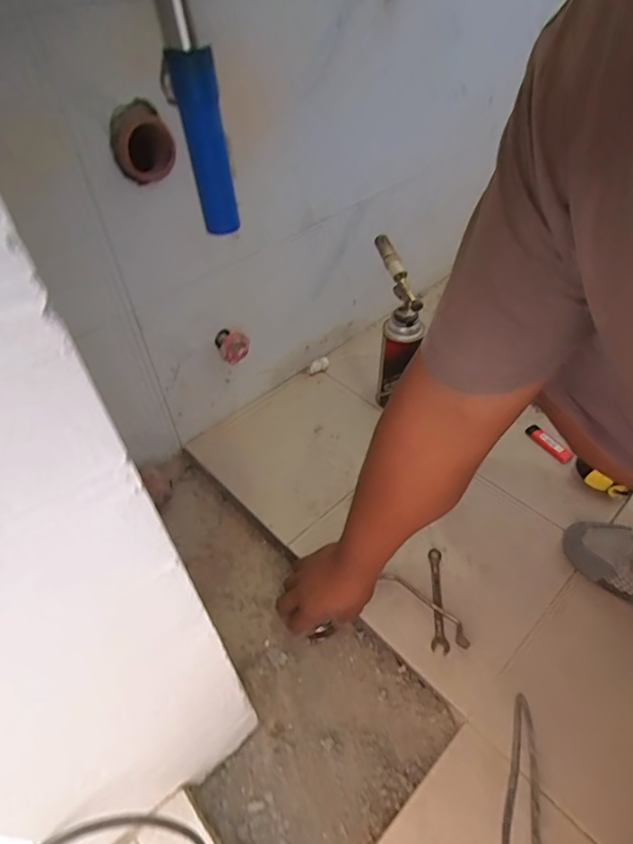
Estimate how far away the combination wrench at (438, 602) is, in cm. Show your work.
Edge pixels: (437, 549), (440, 648)
True size across the view ≈ 12.8 cm
Size in the image = √((440 - 437)² + (648 - 549)²) = 99 px
Focal length ≈ 500 px
Distance from the camera = focal length × true size / size in the image = 500 × 12.8 / 99 = 64.6 cm
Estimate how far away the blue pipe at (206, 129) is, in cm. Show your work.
Edge pixels: (186, 51), (219, 236)
True size across the view ≈ 15.4 cm
Size in the image = √((219 - 186)² + (236 - 51)²) = 188 px
Distance from the camera = focal length × true size / size in the image = 500 × 15.4 / 188 = 41.0 cm
